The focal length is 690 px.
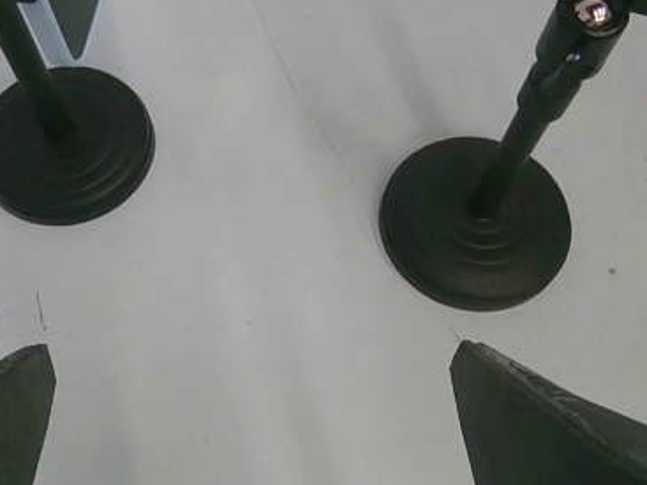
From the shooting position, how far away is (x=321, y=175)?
0.439m

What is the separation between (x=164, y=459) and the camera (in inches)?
13.92

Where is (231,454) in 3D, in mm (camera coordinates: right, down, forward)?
(-49, 113, 358)

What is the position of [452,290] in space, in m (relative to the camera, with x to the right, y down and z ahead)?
(0.072, 0.028, 0.398)

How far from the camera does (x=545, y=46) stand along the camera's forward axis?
0.941ft

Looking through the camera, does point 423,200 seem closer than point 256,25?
Yes

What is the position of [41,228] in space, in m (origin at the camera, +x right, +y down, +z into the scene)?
(-0.173, -0.009, 0.409)

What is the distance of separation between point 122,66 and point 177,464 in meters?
0.271

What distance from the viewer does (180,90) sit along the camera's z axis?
46.1 cm

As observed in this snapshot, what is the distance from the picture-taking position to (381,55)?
48.5cm

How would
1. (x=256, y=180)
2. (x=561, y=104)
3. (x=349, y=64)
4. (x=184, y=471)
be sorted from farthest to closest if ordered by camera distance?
1. (x=349, y=64)
2. (x=256, y=180)
3. (x=184, y=471)
4. (x=561, y=104)

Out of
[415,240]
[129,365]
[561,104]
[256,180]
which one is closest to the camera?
[561,104]

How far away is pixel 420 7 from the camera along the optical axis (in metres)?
0.507

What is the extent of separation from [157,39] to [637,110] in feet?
1.072

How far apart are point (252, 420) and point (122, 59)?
0.871 feet

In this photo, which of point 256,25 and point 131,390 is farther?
point 256,25

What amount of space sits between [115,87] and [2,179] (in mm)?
94

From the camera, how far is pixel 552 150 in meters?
0.459

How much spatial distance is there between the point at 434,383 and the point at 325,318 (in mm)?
71

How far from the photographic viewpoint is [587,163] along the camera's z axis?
17.97 inches

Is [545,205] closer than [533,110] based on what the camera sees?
No

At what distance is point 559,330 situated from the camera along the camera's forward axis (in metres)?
0.403

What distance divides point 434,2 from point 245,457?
344mm
